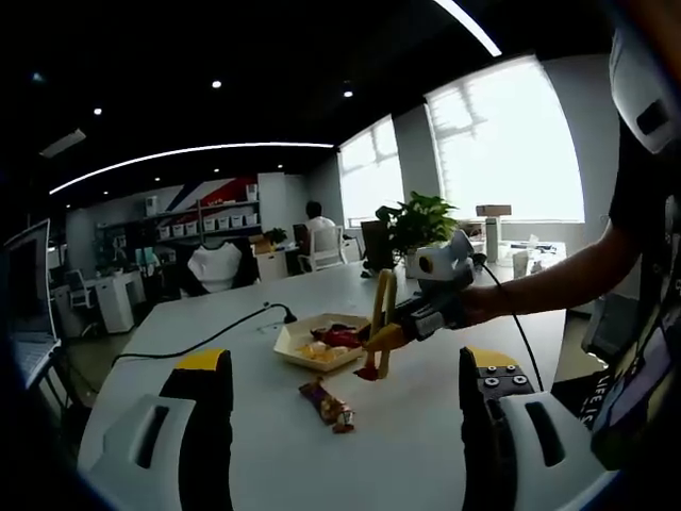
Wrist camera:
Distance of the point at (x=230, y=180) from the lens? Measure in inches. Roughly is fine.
180 inches

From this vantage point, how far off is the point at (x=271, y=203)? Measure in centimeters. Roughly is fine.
488 centimeters

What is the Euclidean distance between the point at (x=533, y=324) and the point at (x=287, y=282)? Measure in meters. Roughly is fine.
0.99 meters

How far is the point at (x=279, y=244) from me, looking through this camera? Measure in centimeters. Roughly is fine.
325 centimeters

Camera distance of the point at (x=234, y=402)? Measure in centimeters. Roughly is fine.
26 centimeters

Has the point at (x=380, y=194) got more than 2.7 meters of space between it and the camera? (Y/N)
Y

